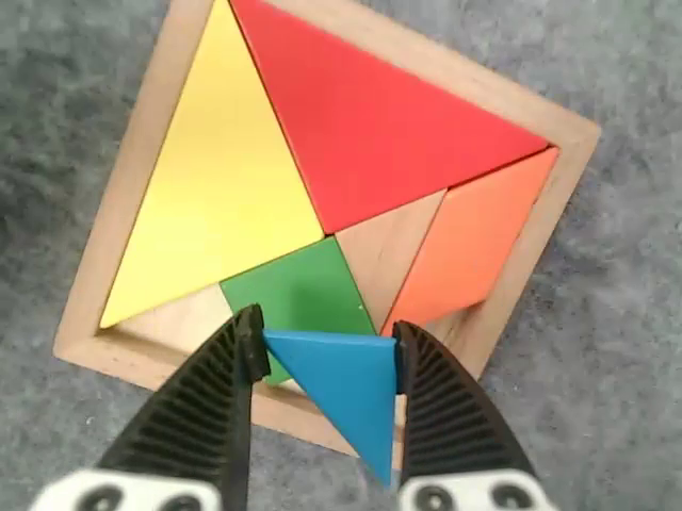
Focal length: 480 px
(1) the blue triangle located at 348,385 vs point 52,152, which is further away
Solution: Point 52,152.
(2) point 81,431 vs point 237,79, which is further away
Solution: Point 81,431.
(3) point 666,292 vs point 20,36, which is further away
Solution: Point 666,292.
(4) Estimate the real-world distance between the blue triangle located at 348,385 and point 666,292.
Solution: 11.7 centimeters.
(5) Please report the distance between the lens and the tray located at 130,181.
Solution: 13.3 centimeters.
